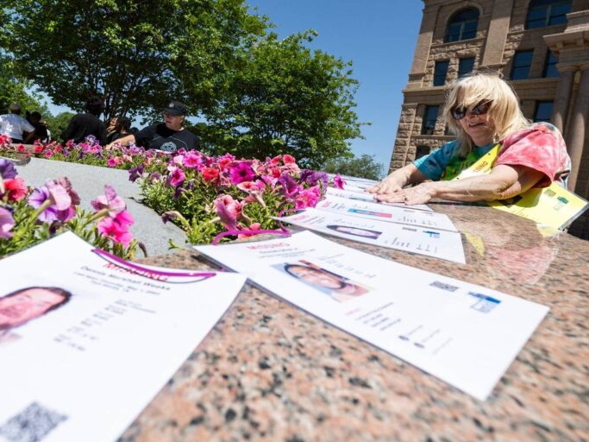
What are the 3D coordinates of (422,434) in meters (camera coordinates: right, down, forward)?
(0.14, 0.23, 0.39)

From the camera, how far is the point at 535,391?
49 centimetres

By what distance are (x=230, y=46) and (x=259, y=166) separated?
1623 cm

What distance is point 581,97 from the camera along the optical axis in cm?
1354

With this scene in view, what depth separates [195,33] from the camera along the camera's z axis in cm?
1387

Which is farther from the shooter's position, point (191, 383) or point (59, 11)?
point (59, 11)

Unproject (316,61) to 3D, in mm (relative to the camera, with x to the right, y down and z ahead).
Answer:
(1077, -7705, 17509)

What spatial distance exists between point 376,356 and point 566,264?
1.06m

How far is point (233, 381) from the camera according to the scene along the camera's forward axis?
1.47ft

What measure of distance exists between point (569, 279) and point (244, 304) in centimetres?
96

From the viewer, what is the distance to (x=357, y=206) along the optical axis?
2.20 m

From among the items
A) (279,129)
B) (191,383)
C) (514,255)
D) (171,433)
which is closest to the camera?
(171,433)

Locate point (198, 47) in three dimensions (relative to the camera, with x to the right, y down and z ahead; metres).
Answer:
(-3.79, -6.85, 14.17)

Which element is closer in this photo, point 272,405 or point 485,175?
point 272,405

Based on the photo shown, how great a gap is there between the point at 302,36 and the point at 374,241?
19.6 m

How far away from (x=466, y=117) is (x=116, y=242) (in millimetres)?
2467

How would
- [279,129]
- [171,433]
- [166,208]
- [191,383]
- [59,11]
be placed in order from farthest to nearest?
[279,129] > [59,11] > [166,208] > [191,383] > [171,433]

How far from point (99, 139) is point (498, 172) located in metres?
7.45

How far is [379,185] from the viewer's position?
3.18 meters

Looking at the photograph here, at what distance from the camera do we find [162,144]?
19.0 ft

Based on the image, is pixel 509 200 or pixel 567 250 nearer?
pixel 567 250

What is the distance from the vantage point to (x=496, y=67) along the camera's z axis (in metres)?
18.1

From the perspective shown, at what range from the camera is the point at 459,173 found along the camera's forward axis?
2.95 meters
